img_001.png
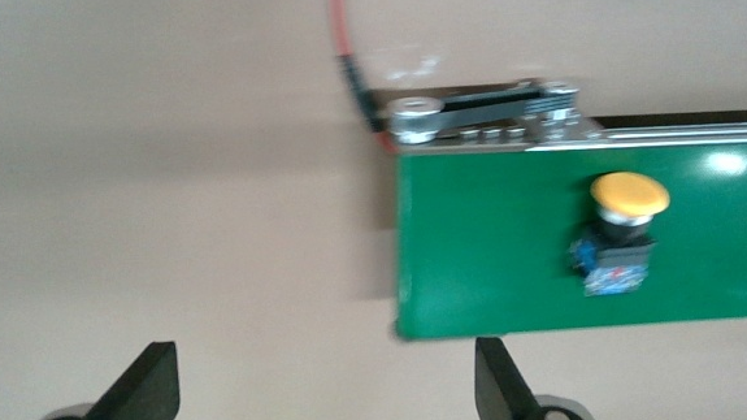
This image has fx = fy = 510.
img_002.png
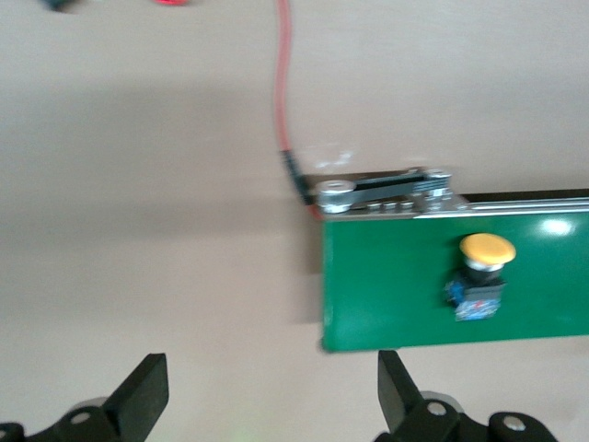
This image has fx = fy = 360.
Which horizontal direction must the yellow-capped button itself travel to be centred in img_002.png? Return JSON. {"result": "left"}
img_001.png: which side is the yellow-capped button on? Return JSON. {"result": "right"}
